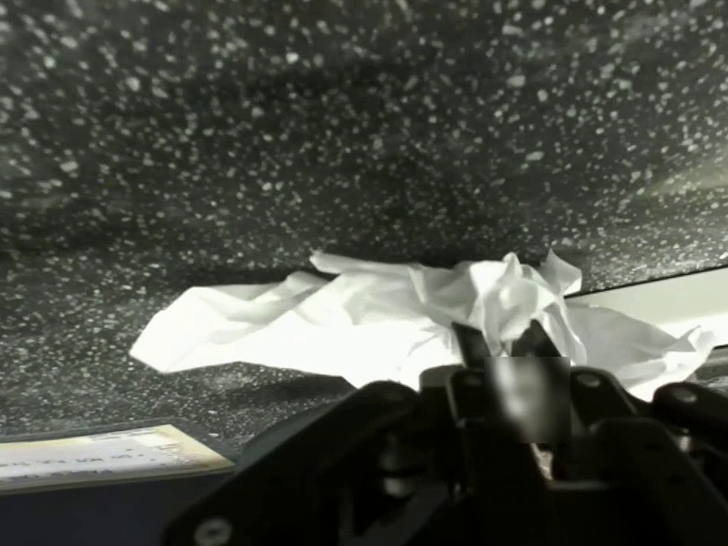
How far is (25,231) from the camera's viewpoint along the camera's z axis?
0.157 metres

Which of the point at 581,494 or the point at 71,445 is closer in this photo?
the point at 581,494

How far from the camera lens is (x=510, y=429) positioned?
3.92 inches

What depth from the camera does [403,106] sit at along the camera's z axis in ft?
0.408

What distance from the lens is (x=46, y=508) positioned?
1.486 feet

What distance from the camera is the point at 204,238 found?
16.5cm

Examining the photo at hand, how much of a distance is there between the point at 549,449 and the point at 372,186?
0.257 feet

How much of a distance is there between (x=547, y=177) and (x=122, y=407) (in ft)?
0.798

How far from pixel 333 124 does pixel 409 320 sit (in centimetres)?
6.6

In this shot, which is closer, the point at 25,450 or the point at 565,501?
the point at 565,501

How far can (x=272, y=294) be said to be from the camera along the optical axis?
18.4 centimetres

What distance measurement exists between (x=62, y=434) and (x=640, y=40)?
1.093 feet

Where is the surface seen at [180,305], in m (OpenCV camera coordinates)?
(-0.060, 0.011, 0.189)

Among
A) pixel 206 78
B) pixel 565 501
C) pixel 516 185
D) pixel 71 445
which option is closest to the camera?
pixel 565 501

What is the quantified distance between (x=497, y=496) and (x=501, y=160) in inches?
3.42

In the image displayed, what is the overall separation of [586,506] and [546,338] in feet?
0.213

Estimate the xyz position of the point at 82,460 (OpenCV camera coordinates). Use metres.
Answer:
(-0.182, 0.122, 0.377)

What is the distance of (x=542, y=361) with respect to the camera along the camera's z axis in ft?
0.453

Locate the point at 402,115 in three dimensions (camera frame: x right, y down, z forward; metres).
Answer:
(0.009, -0.035, 0.127)

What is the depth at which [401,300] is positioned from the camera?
17.3cm

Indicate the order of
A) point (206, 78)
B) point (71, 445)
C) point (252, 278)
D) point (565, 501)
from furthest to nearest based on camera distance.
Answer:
point (71, 445), point (252, 278), point (206, 78), point (565, 501)

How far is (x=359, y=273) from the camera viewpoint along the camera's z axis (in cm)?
17.9

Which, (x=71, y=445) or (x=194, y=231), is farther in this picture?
(x=71, y=445)
